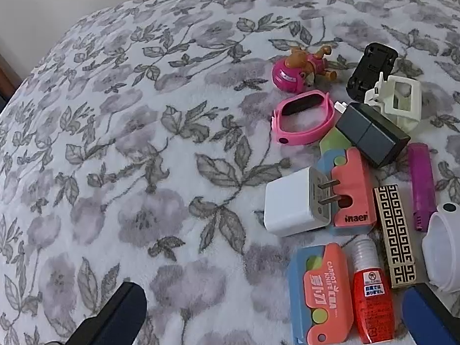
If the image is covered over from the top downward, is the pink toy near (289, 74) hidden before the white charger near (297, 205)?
Yes
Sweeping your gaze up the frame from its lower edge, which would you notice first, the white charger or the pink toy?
The white charger
